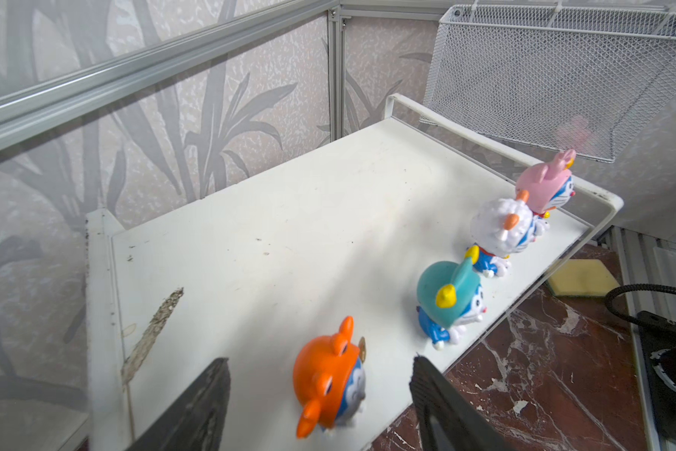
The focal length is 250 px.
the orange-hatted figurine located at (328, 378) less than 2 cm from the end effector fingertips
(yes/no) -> Yes.
